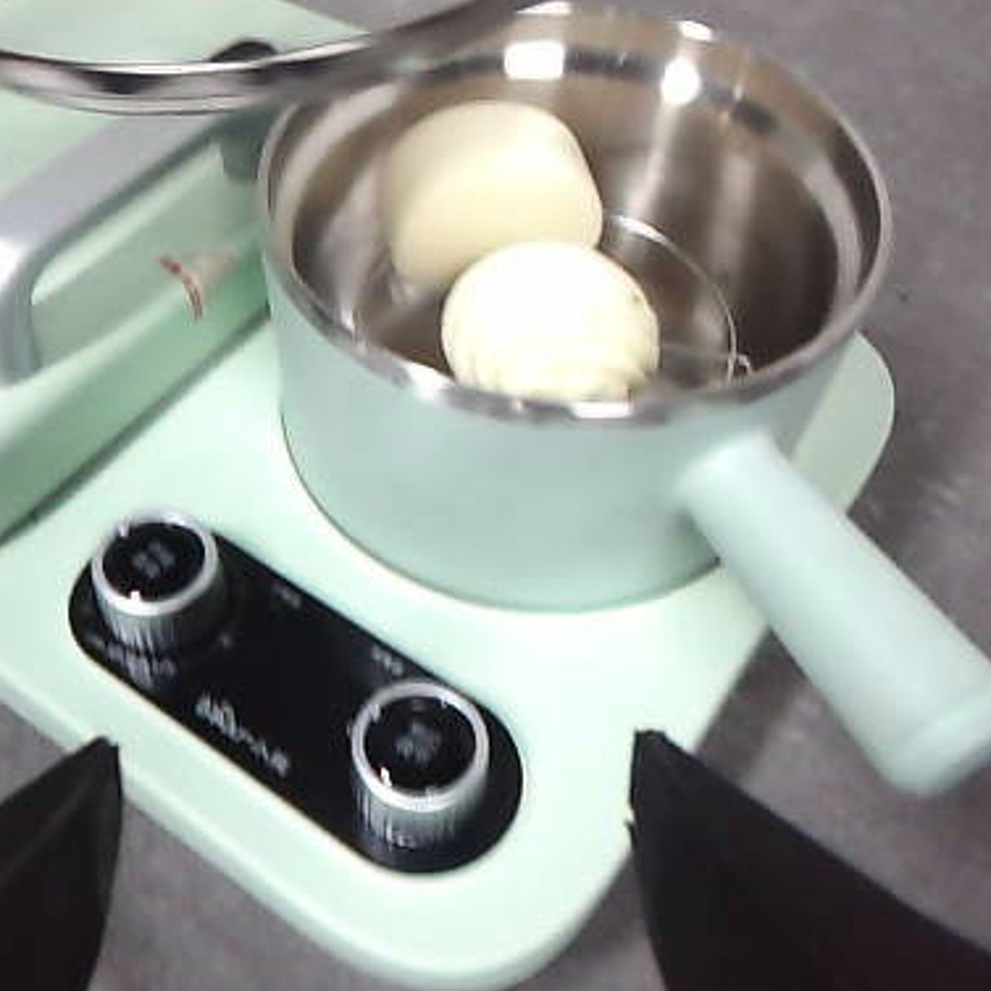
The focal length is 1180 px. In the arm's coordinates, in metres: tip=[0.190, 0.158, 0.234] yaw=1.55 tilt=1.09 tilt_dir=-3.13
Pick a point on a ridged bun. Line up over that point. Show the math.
Ridged bun: pixel (550, 319)
Where the gripper would land: below the image
Gap right in the image ≈ 0.039 m
Gap up in the image ≈ 0.169 m
Image right, in the arm's axes = (cos(yaw), sin(yaw)) = (cos(1.55), sin(1.55)) = (0.021, 1.000)
Image up, in the arm's axes = (-sin(yaw), cos(yaw)) = (-1.000, 0.021)
Move = gap right * image right + gap up * image up = 0.039 * (0.021, 1.000) + 0.169 * (-1.000, 0.021) = (-0.168, 0.043) m
Goal = tip + move = (0.190, 0.158) + (-0.168, 0.043) = (0.022, 0.201) m
Distance to move = sqrt((-0.168)^2 + 0.043^2) = 0.173 m
Already lined up (within 0.02 m)? 0.173 >= 0.02, so no
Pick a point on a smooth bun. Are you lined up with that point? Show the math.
Smooth bun: pixel (490, 185)
Where the gripper would land: below the image
Gap right in the image ≈ 0.028 m
Gap up in the image ≈ 0.222 m
Image right, in the arm's axes = (cos(yaw), sin(yaw)) = (cos(1.55), sin(1.55)) = (0.021, 1.000)
Image up, in the arm's axes = (-sin(yaw), cos(yaw)) = (-1.000, 0.021)
Move = gap right * image right + gap up * image up = 0.028 * (0.021, 1.000) + 0.222 * (-1.000, 0.021) = (-0.221, 0.033) m
Goal = tip + move = (0.190, 0.158) + (-0.221, 0.033) = (-0.031, 0.191) m
Distance to move = sqrt((-0.221)^2 + 0.033^2) = 0.223 m
Lined up (within 0.02 m)? 0.223 >= 0.02, so no
